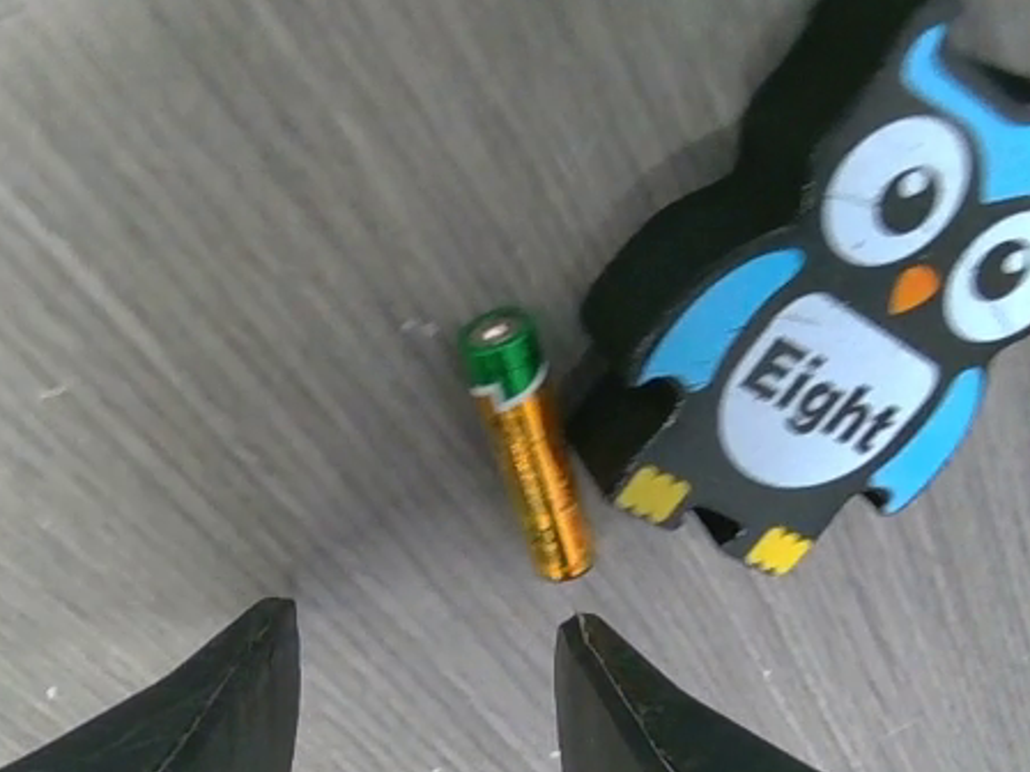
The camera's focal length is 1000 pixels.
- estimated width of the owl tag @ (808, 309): 67mm
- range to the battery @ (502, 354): 128mm
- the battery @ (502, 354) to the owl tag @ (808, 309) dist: 38mm
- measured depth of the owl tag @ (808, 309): 121mm
